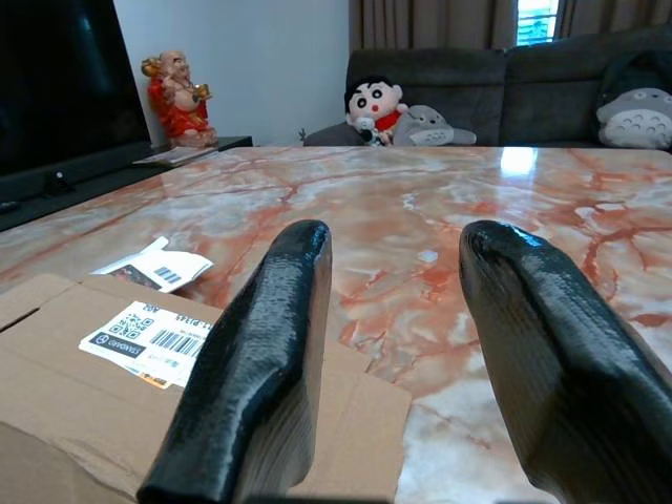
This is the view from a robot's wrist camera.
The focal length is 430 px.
depth reading for the surface at (171,291): 14.1 inches
farther target (the surface at (362,460), the surface at (512,307)): the surface at (362,460)
the surface at (647,190)/the surface at (360,281) farther from lens: the surface at (647,190)
depth to the surface at (429,193): 23.0 inches
the surface at (310,183) depth value: 27.0 inches
real distance the surface at (647,190) to the surface at (310,183): 18.0 inches
